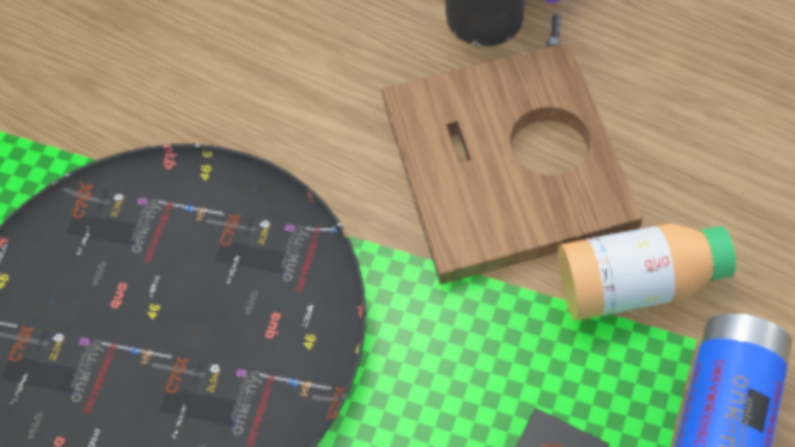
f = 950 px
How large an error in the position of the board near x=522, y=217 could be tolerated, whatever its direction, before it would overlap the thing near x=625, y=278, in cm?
0.8
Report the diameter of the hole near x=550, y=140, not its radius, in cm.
4.9
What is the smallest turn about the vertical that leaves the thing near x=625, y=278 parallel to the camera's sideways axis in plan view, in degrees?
10
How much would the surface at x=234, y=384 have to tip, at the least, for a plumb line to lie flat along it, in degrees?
90
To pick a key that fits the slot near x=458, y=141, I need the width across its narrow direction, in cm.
0.8
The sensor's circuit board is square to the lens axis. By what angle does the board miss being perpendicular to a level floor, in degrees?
62
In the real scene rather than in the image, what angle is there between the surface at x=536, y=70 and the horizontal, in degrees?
0
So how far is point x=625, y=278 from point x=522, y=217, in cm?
7.8
